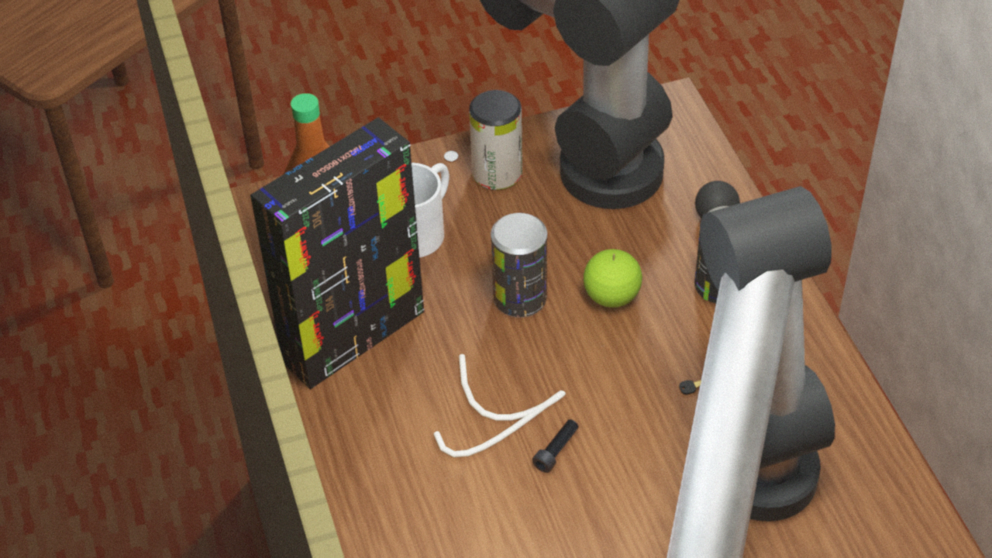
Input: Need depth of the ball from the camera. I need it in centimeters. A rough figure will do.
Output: 205
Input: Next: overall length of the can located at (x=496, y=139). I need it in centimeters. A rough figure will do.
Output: 13
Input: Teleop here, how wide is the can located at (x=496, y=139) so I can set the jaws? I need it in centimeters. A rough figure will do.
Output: 6
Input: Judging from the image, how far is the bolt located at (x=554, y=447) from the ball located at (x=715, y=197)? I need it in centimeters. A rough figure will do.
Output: 41
